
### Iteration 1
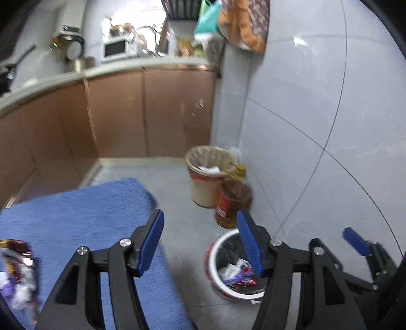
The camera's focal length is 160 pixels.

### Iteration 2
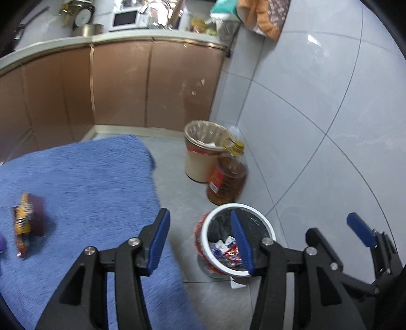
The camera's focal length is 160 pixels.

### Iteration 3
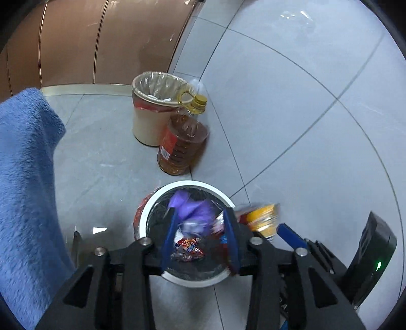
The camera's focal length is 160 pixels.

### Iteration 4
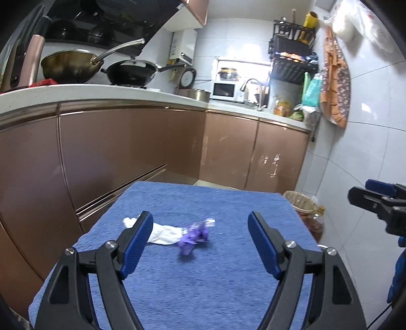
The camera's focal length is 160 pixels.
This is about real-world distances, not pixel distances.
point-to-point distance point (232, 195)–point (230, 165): 33.6 inches
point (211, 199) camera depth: 19.7 inches
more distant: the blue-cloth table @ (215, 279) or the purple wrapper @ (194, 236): the purple wrapper
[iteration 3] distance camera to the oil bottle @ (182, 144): 21.1 inches
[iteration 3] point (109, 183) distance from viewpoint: 21.2 inches
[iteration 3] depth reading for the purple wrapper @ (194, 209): 6.0 inches
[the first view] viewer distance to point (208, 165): 37.0 inches
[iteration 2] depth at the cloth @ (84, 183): 8.7 inches
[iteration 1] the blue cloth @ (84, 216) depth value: 10.0 inches
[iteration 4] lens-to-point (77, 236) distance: 14.6 inches
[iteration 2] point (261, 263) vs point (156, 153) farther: point (156, 153)
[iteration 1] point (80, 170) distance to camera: 32.8 inches
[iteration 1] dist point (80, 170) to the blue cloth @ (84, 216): 32.4 inches
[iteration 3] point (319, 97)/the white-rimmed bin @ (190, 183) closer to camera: point (319, 97)
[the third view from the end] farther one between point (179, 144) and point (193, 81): point (179, 144)
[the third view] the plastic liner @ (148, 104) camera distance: 19.6 inches
